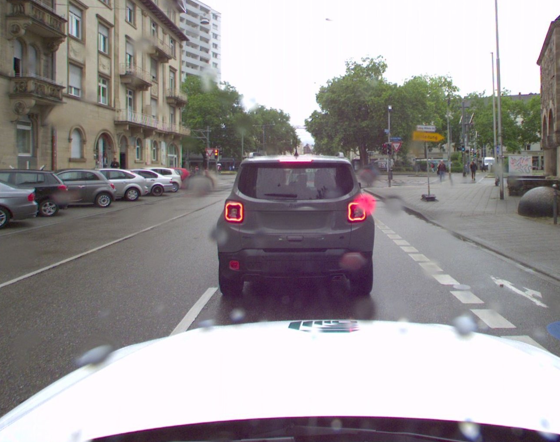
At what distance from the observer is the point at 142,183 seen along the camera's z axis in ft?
67.5

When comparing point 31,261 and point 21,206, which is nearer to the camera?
point 31,261

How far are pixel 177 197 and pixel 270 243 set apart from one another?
20074mm

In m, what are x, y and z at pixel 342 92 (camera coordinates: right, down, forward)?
(10.79, -21.78, 69.25)

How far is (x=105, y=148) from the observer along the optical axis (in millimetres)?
31334

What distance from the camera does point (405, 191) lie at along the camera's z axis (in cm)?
2141

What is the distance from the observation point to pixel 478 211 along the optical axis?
12015 millimetres

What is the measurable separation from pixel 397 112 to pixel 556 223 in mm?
60975

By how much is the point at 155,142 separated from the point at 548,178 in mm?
32256

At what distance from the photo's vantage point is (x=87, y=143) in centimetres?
2766

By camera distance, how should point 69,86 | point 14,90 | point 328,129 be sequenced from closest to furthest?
point 14,90 < point 69,86 < point 328,129

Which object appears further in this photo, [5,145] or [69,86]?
[69,86]

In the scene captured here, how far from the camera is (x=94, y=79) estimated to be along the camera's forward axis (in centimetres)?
2814

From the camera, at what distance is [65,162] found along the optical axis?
25.5 meters

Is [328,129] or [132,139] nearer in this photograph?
[132,139]

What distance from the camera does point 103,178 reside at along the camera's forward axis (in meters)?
17.5

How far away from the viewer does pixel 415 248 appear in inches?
300

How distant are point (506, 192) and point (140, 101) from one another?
1160 inches

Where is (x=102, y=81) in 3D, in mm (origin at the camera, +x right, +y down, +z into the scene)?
(-12542, -9900, 30151)

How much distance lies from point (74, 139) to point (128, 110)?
27.2 ft

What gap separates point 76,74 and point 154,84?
41.5 feet

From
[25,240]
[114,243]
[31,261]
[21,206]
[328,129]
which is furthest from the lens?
[328,129]

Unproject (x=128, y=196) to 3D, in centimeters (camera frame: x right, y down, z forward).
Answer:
(-690, -123, 2024)
